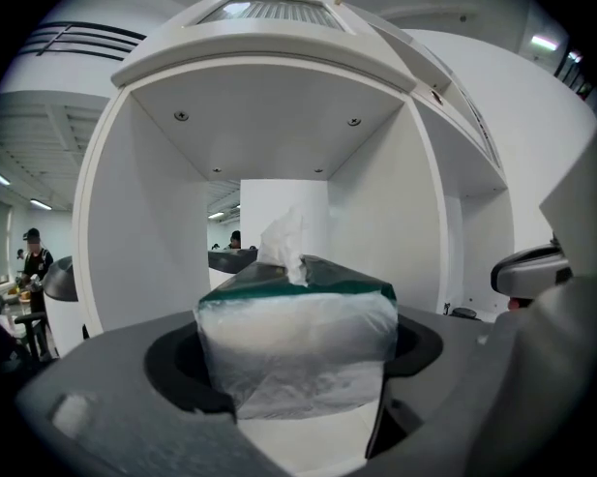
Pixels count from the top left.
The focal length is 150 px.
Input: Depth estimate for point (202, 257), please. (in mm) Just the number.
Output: 233
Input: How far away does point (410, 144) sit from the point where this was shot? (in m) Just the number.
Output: 0.103
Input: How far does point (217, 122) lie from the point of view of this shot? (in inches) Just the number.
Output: 4.7
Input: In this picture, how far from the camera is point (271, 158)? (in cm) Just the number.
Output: 20.7
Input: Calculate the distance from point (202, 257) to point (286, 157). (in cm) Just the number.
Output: 22.5
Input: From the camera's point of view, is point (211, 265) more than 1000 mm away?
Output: nope
